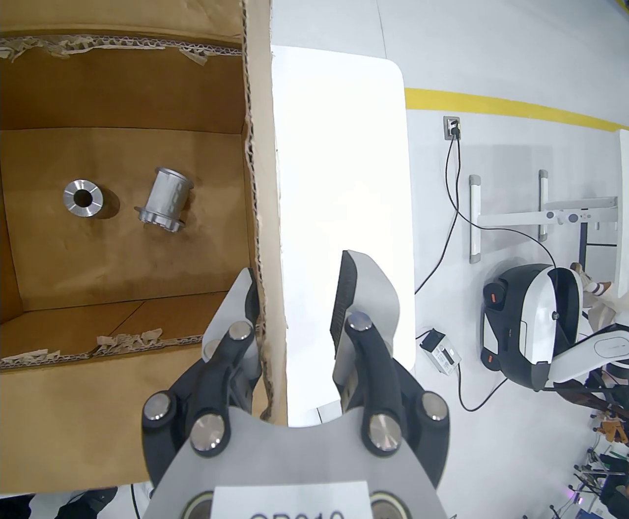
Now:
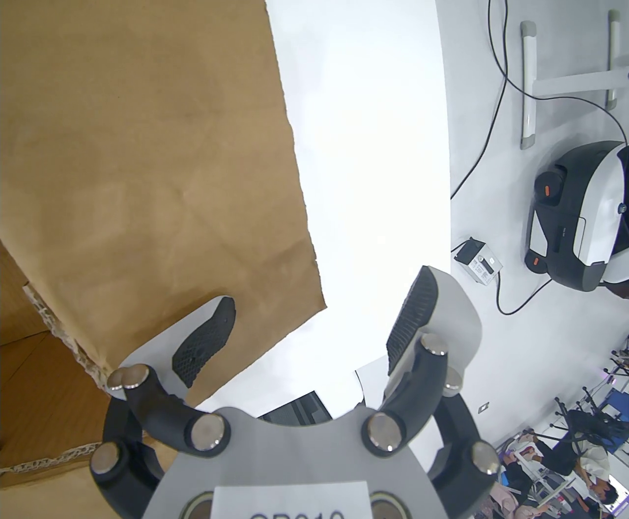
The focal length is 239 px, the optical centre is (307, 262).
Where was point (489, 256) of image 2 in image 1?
[449, 347]
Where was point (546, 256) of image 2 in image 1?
[497, 354]
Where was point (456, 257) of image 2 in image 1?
[421, 345]
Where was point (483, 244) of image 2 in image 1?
[443, 335]
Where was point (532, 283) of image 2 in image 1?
[490, 381]
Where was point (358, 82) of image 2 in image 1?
[367, 199]
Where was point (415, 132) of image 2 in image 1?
[394, 229]
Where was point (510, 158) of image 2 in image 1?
[462, 269]
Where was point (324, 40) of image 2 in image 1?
[354, 177]
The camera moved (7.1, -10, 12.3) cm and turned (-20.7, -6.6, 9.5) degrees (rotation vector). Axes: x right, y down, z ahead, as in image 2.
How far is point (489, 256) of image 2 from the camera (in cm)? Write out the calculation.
Match in image 1: (449, 347)
Lens distortion: too large to triangulate
Estimated depth ≈ 103.6 cm
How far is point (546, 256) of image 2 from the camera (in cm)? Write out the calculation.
Match in image 1: (497, 354)
Lens distortion: too large to triangulate
Estimated depth ≈ 101.9 cm
